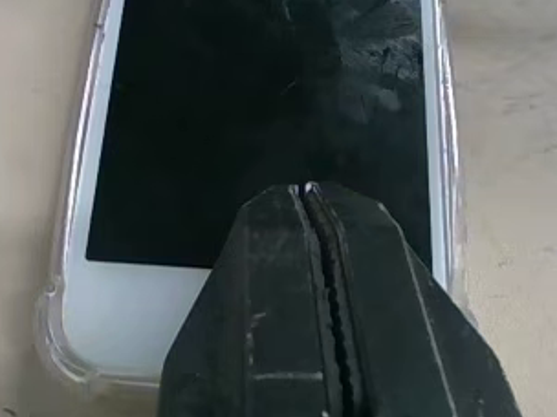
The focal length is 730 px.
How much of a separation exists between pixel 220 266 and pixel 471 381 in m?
0.028

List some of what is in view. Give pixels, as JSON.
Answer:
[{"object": "clear plastic phone case", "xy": [76, 205]}]

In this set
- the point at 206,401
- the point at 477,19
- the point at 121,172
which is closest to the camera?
the point at 206,401

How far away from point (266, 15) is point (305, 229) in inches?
1.92

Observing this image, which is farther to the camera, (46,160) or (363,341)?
(46,160)

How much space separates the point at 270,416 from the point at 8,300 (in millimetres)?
61

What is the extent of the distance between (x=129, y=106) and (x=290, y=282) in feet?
0.168

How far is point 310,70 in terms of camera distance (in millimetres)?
114

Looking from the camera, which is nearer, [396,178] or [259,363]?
[259,363]

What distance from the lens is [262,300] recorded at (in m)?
0.068

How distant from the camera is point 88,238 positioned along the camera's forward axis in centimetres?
10.4

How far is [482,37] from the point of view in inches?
5.14

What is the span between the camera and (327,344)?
0.213ft

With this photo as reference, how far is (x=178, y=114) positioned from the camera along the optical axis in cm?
10.9

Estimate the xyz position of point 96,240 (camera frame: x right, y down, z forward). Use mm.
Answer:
(-27, 5, 104)

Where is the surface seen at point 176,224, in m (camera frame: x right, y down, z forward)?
(-0.015, 0.002, 0.103)

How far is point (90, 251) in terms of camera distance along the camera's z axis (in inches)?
4.08

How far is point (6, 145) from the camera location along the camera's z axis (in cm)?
11.5
